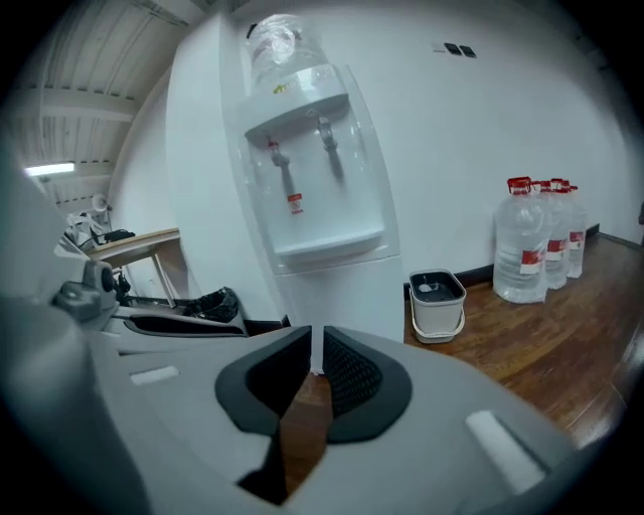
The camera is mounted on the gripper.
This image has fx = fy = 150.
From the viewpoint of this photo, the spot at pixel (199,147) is 0.492 metres away.
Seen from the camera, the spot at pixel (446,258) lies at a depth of 0.592 metres.
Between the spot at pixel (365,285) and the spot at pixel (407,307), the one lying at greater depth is the spot at pixel (407,307).
